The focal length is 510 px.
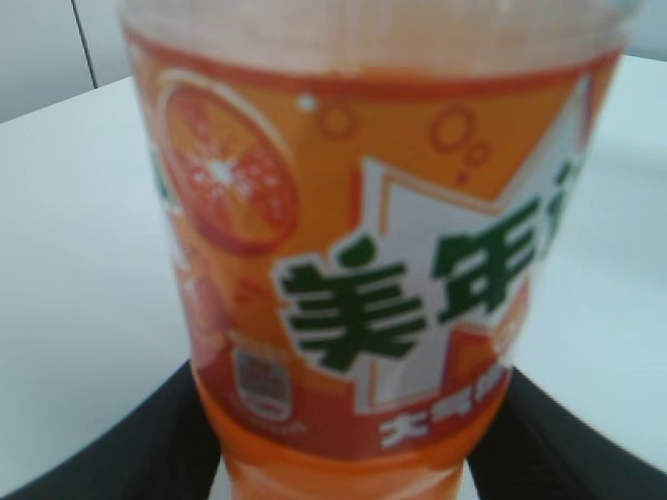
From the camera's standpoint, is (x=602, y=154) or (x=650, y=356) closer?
(x=650, y=356)

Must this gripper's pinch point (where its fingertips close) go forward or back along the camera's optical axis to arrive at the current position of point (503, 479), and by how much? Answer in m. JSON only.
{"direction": "back", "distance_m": 0.026}

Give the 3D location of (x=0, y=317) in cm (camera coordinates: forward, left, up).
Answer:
(23.7, 15.3, -3.9)

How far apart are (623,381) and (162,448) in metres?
0.199

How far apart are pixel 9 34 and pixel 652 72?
612 millimetres

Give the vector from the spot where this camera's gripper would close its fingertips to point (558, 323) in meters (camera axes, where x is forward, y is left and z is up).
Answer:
(0.118, -0.101, -0.006)

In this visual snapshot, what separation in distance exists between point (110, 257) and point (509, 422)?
235 mm

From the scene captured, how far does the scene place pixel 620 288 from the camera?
0.258 metres

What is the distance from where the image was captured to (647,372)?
216mm

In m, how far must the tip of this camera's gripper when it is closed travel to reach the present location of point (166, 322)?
0.140

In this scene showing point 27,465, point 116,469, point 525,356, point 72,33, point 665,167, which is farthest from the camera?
point 72,33

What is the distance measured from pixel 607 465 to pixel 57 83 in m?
0.576

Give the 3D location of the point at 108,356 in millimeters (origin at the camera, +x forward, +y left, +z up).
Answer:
(219, 95, -53)

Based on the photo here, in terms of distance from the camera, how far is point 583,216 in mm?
310

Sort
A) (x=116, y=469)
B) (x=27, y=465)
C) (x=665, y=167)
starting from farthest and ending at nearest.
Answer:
(x=665, y=167) > (x=27, y=465) > (x=116, y=469)

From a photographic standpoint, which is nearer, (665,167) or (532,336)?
(532,336)

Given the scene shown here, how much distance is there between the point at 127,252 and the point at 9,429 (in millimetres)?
106

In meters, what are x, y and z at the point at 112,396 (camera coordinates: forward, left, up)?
(0.203, 0.087, -0.064)

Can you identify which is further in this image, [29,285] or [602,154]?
[602,154]

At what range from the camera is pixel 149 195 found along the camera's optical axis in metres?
0.321

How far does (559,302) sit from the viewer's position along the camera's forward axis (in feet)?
0.819

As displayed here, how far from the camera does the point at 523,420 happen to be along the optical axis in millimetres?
86

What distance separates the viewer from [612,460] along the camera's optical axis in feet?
0.241

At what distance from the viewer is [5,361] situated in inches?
8.52

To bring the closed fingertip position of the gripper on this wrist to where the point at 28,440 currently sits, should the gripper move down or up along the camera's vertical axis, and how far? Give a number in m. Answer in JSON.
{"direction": "down", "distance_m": 0.040}

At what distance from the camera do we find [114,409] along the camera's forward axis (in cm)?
19.8

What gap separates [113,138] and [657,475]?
1.292 ft
